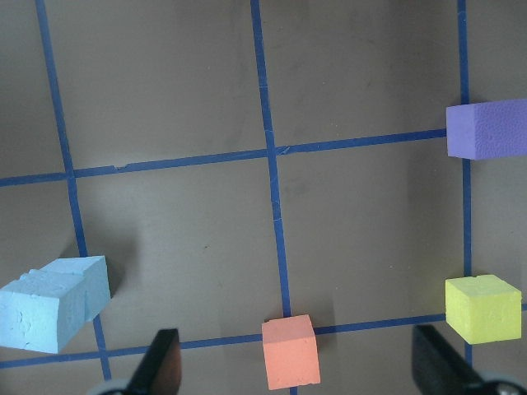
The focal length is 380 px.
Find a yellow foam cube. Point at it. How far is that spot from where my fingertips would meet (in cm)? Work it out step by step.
Where the fingertips would meet: at (293, 335), depth ≈ 16.0 cm
Yellow foam cube: at (483, 304), depth ≈ 43.4 cm
Ahead = object depth − fingertip depth = 43.4 − 16.0 = 27.4 cm
Right of the fingertips ≈ 23.7 cm
Down from the fingertips ≈ 6.5 cm
Straight-line distance = √(ahead² + right² + down²) = √(27.4² + 23.7² + 6.5²) = 36.8 cm
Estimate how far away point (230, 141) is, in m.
0.460
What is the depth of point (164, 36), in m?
0.440
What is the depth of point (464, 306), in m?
0.449
